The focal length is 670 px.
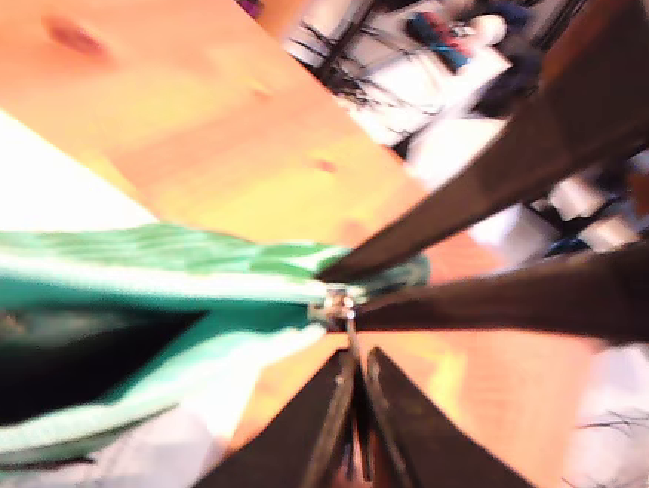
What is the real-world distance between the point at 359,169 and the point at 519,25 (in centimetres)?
214.3

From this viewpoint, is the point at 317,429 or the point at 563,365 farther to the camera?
the point at 563,365

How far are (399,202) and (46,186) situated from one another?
0.697 ft

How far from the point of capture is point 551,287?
122mm

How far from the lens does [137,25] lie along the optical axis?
0.398 metres

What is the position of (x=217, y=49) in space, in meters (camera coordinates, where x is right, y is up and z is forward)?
(-0.069, 0.124, 0.427)

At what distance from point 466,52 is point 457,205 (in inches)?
63.72

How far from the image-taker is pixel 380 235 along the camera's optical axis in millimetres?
130

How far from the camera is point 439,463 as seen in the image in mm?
87

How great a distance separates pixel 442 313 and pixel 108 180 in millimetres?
218

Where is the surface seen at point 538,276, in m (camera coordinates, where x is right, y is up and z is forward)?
(0.039, -0.006, 0.122)

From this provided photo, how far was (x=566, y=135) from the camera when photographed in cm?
11.8

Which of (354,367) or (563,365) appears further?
(563,365)

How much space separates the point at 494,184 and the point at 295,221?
0.234 meters

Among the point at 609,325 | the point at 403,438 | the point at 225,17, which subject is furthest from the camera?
the point at 225,17

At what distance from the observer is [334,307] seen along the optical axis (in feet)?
0.407

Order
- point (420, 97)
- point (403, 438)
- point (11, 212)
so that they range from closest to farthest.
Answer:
point (403, 438) → point (11, 212) → point (420, 97)

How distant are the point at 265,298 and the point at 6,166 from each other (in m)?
0.202

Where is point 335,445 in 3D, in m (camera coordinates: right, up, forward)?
(0.002, -0.030, 0.100)

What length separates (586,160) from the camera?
118 millimetres

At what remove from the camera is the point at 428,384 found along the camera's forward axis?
324 millimetres

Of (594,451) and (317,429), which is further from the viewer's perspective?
(594,451)

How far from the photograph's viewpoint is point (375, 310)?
128mm
